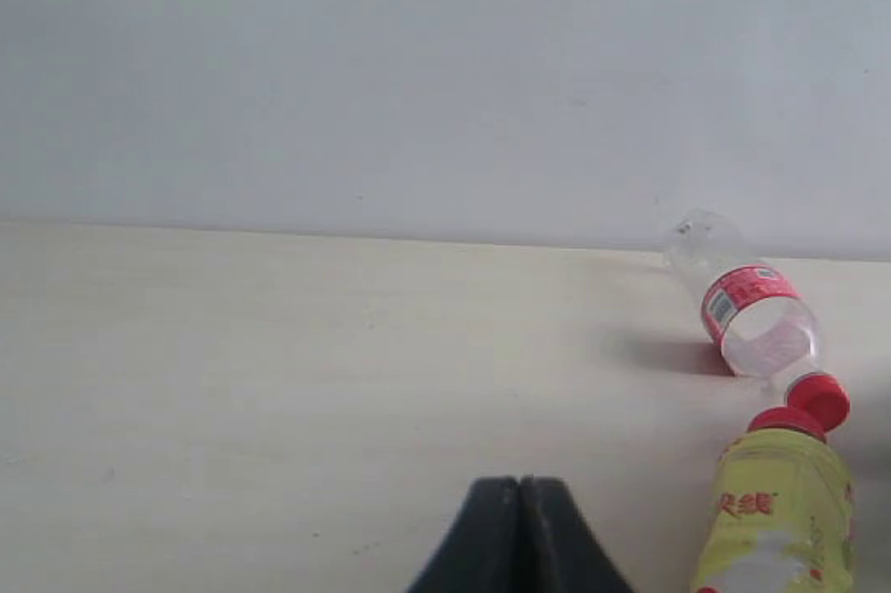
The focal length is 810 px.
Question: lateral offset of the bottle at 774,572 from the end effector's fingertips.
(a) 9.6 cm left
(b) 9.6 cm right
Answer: b

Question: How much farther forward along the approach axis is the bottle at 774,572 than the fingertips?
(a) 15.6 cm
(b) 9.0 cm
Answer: a

